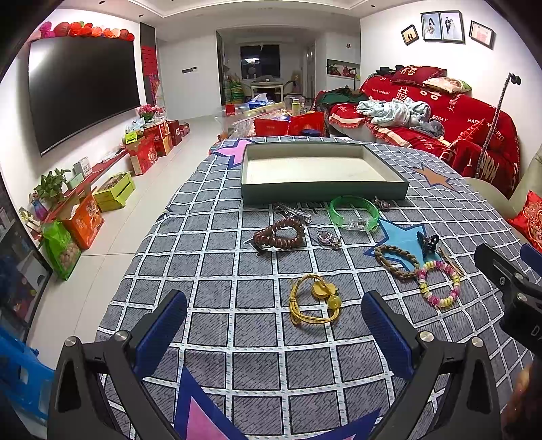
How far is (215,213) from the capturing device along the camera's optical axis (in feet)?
0.977

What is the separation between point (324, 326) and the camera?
168 mm

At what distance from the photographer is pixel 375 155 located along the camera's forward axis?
41.0 cm

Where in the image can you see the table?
(210, 244)

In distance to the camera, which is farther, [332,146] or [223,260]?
[332,146]

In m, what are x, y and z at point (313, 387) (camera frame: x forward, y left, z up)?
(0.126, -0.031, -0.120)

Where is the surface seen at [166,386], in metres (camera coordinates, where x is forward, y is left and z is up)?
(0.121, 0.089, -0.128)

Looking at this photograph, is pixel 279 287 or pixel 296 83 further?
pixel 296 83

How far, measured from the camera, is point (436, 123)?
117.8 cm

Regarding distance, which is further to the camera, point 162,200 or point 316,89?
point 316,89

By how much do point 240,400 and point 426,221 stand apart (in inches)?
13.80

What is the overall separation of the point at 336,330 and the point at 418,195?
33.3cm

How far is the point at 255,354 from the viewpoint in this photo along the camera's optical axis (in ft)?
0.488

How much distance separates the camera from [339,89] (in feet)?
8.176

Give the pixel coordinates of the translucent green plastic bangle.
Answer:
(354, 213)

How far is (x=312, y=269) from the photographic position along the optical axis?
218 millimetres

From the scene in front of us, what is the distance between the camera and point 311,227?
0.886 feet

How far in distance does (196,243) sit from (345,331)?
0.198 m

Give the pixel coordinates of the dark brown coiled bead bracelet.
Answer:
(279, 235)

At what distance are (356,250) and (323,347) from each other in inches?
5.01
